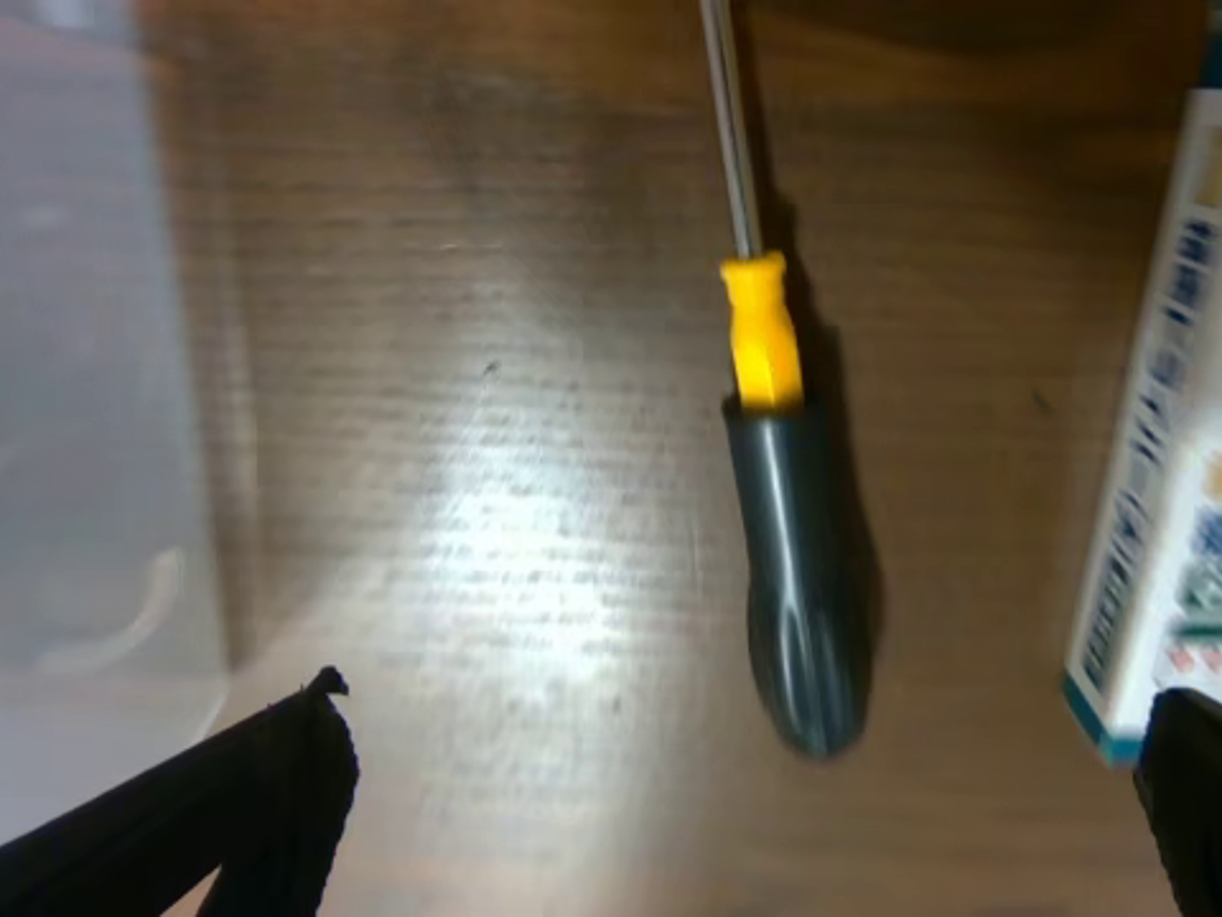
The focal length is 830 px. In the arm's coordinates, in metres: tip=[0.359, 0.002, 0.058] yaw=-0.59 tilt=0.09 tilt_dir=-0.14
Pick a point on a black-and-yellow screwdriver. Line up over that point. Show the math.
Black-and-yellow screwdriver: pixel (805, 622)
Going straight down, the gripper lands at: (711, 497)
Error right in the picture ≈ 0.017 m
Error up in the picture ≈ -0.020 m
Picture right, in the arm's axes = (cos(yaw), sin(yaw)) = (cos(-0.59), sin(-0.59)) = (0.831, -0.556)
Picture up, in the arm's axes = (-sin(yaw), cos(yaw)) = (0.556, 0.831)
Move = error right × picture right + error up × picture up = 0.017 × (0.831, -0.556) + (-0.020) × (0.556, 0.831) = (0.003, -0.026) m
Target = tip + move = (0.359, 0.002) + (0.003, -0.026) = (0.362, -0.024) m
Length of the move = √(0.003² + (-0.026)²) = 0.026 m
Already lined up (within 0.02 m)? 0.026 ≥ 0.02, so no
